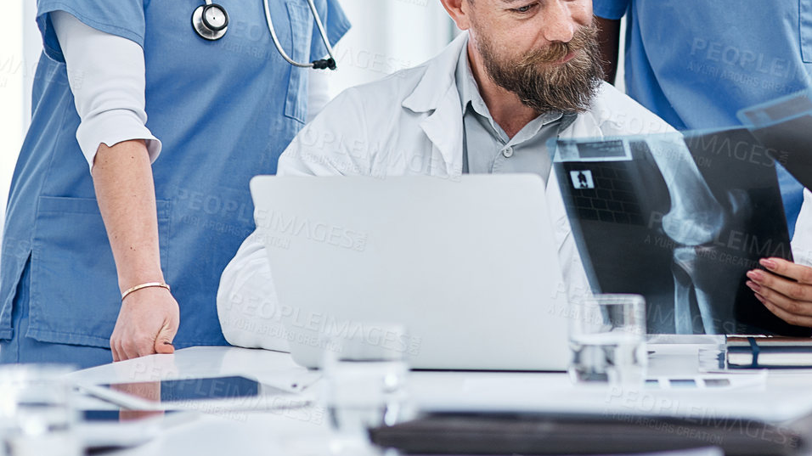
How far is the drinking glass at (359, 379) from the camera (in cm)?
258.5
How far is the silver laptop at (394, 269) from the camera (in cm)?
275.7
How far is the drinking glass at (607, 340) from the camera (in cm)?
275.8
